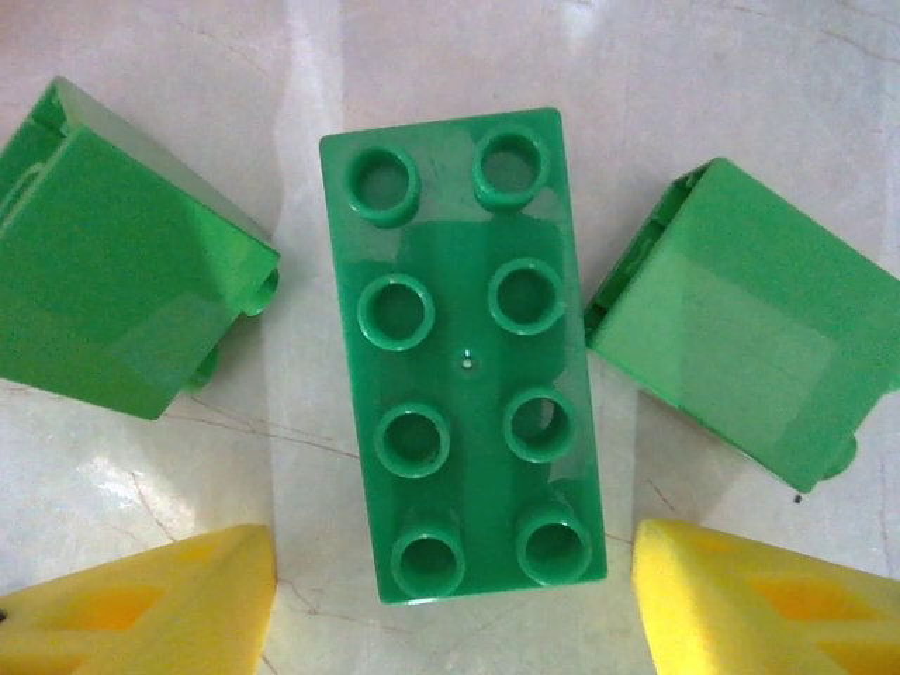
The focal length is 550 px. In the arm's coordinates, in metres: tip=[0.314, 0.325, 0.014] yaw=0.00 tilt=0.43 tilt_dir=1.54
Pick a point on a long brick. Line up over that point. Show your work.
Long brick: at (464, 352)
Where the gripper would land: (452, 547)
Offset right in the image ≈ 0.001 m
Offset up in the image ≈ 0.033 m
Image right, in the arm's axes = (cos(yaw), sin(yaw)) = (cos(0.00), sin(0.00)) = (1.000, 0.000)
Image up, in the arm's axes = (-sin(yaw), cos(yaw)) = (0.000, 1.000)
Move = offset right · image right + offset up · image up = 0.001 · (1.000, 0.000) + 0.033 · (0.000, 1.000) = (0.001, 0.033) m
Target = tip + move = (0.314, 0.325) + (0.001, 0.033) = (0.315, 0.358) m
Length of the move = √(0.001² + 0.033²) = 0.033 m
Lined up before moving (within 0.02 m)? 0.033 ≥ 0.02, so no
